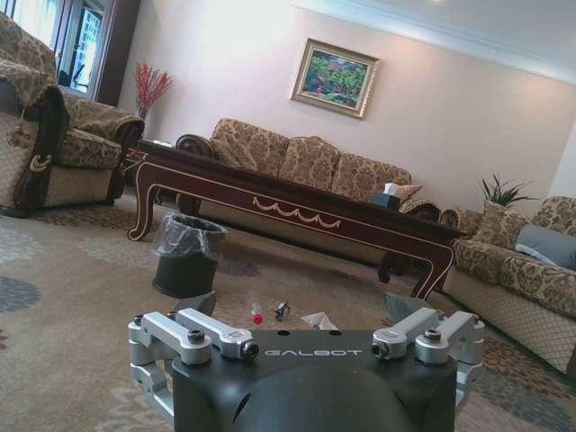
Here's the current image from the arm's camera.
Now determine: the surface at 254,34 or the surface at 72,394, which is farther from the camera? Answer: The surface at 254,34, by depth.
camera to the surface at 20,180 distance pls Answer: Depth: 1.56 meters.
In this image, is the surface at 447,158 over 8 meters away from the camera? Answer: No
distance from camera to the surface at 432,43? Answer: Somewhere near 3.62 meters.
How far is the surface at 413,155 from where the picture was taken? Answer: The surface at 413,155 sits about 3.72 meters away.
